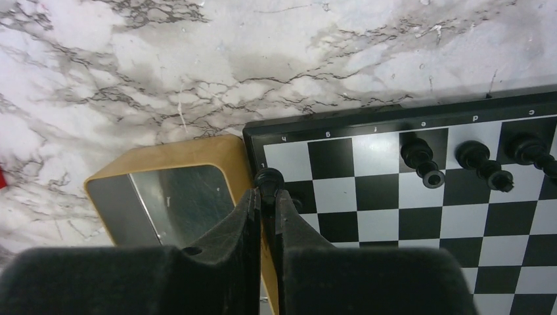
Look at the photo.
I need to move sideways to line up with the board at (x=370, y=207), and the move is 76 mm right.
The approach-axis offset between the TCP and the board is 33 mm.
